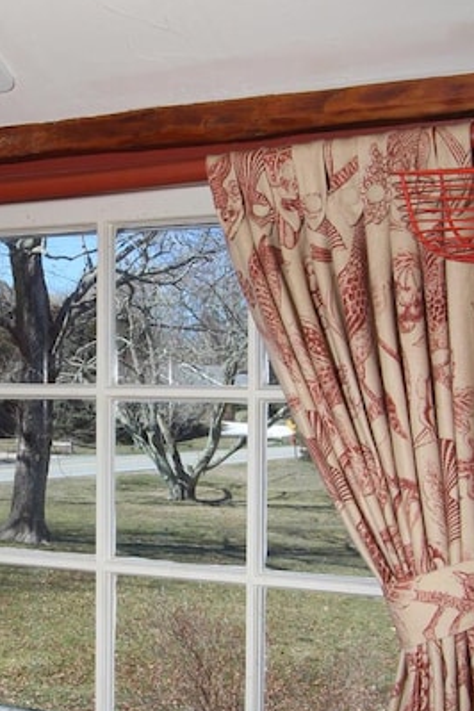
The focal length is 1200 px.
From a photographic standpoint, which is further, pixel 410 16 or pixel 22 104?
pixel 22 104

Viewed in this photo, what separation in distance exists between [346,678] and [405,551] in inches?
54.7

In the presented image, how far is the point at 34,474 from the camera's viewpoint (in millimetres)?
2338

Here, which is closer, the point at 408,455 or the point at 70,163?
the point at 408,455

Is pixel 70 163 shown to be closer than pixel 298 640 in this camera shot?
Yes

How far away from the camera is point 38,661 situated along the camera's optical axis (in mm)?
2161

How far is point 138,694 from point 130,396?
1.60 m

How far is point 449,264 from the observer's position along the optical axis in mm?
1459

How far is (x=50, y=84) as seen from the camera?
1.66m

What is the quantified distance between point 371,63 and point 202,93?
0.24 m

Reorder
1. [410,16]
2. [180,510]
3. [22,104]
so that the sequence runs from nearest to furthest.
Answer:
[410,16] < [22,104] < [180,510]

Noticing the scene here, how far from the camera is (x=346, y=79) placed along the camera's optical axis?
1.55 metres

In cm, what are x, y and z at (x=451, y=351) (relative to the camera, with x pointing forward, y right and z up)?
(146, 25, 0)

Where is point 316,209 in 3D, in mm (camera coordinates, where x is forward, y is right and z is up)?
(1536, 96, 179)

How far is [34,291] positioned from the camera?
2.39 m

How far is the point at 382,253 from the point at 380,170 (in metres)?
0.10

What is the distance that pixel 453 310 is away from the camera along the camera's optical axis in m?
1.46

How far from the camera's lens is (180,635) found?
3257 mm

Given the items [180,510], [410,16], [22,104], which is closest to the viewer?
[410,16]

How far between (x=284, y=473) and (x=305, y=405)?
0.65 m

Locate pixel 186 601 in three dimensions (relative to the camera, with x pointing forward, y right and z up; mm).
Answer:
(3322, -141, -693)

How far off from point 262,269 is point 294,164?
136 mm

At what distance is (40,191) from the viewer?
5.80ft
